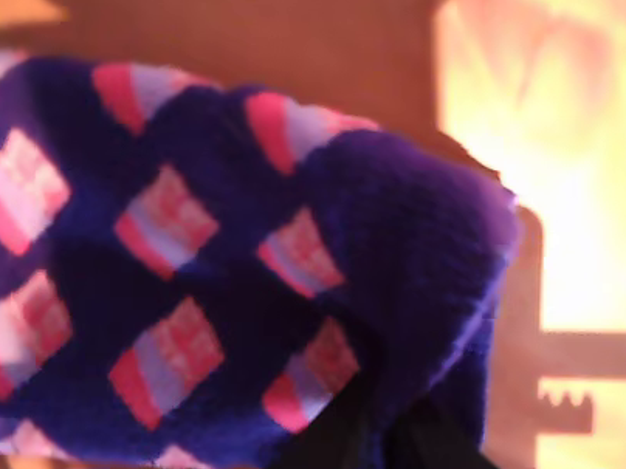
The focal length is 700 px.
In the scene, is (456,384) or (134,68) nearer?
(456,384)

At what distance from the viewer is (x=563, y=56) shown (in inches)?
5.06

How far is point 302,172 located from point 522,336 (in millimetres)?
56

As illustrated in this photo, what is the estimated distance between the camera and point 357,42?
0.435 feet

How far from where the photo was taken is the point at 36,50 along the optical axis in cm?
14.0

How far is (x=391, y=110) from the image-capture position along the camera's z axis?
5.29 inches

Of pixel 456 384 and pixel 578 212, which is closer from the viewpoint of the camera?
pixel 456 384

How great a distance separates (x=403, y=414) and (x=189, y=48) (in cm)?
7.8

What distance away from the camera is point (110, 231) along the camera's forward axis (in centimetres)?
13.9

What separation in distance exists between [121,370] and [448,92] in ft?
0.272

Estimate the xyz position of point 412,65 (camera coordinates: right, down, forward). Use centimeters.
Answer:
(1.9, -3.2, 13.2)

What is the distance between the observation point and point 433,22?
13.0cm

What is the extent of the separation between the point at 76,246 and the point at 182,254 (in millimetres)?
21

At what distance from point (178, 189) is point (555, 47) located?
0.075m

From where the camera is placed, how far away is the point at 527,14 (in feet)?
0.419

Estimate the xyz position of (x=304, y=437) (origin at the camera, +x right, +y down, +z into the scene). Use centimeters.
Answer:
(-0.1, 3.0, 10.3)

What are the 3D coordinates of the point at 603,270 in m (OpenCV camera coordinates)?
(0.057, 0.007, 0.135)

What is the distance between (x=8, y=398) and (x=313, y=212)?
0.071m

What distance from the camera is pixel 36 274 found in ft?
0.467

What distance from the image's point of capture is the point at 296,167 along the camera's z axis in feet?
0.424
